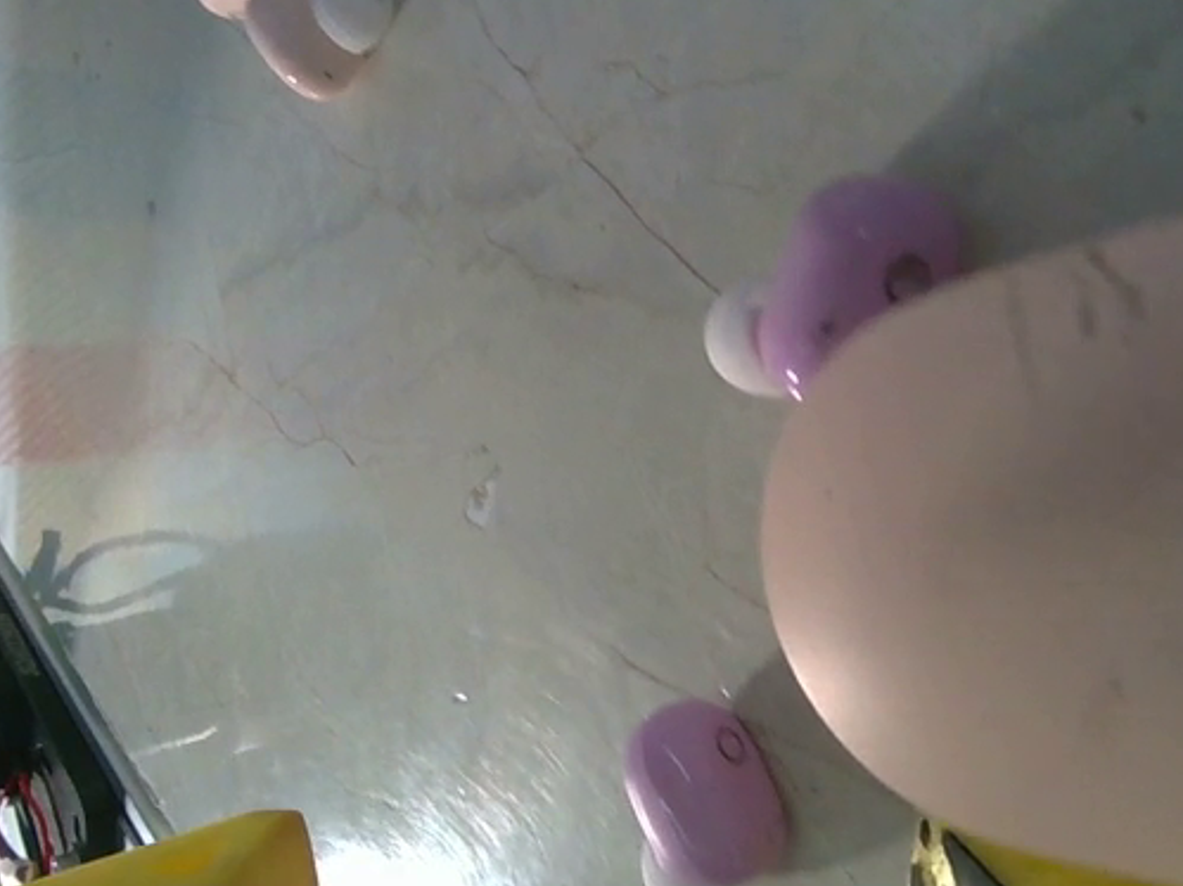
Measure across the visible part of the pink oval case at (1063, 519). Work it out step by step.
Physical size ≈ 3.9 cm
Opposite edges: (1063, 249), (1063, 858)
Size in the image = 858 - 249 = 609 px
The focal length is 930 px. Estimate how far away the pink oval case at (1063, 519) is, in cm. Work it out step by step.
Depth = focal length × physical size / size in the image = 930 × 3.9 / 609 = 6.0 cm
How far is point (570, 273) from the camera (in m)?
0.122
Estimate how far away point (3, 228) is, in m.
0.317
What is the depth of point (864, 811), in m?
0.101
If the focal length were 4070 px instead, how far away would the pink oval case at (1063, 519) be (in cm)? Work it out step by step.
Depth = focal length × physical size / size in the image = 4070 × 3.9 / 609 = 26.1 cm
